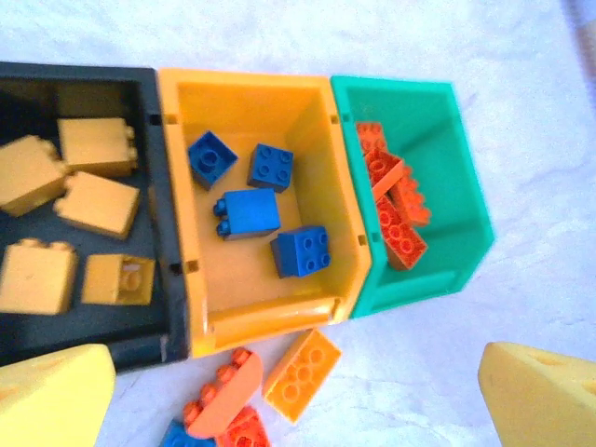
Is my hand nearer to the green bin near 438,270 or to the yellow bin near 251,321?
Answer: the yellow bin
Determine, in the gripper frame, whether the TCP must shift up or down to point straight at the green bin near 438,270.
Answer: down
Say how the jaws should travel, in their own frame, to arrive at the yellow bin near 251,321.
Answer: left by 2.8 centimetres, down by 9.3 centimetres, forward by 12.3 centimetres
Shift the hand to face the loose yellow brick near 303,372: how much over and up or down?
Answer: right by 0.8 centimetres, down by 15.0 centimetres
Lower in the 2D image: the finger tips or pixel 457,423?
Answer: pixel 457,423
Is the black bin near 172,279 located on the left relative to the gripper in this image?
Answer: yes
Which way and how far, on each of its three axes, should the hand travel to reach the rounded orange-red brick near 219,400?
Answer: left by 4.9 centimetres, down by 13.6 centimetres, forward by 9.6 centimetres
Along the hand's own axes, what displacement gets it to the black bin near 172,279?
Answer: left by 6.6 centimetres, down by 4.2 centimetres, forward by 9.8 centimetres
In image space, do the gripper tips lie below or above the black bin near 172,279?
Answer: below
